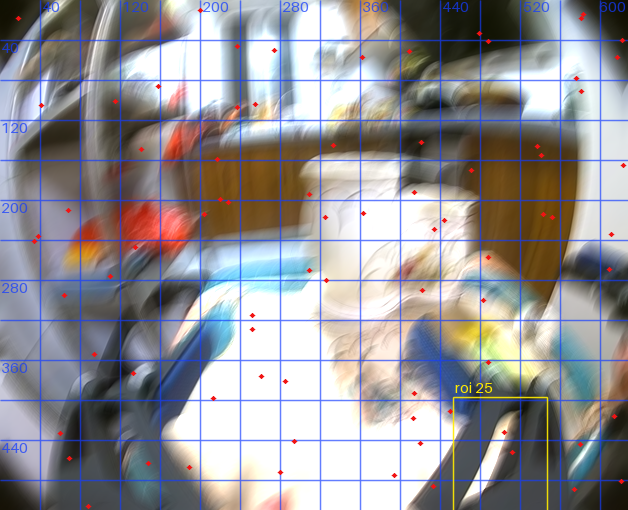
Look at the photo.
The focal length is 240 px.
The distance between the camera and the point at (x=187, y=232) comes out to 26.1 in.
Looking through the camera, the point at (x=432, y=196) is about 9.6 in away.
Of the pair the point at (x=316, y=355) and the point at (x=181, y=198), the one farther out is the point at (x=181, y=198).
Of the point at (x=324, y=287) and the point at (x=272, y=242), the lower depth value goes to the point at (x=324, y=287).
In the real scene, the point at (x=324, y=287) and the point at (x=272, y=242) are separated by 60.2 in, point to point.
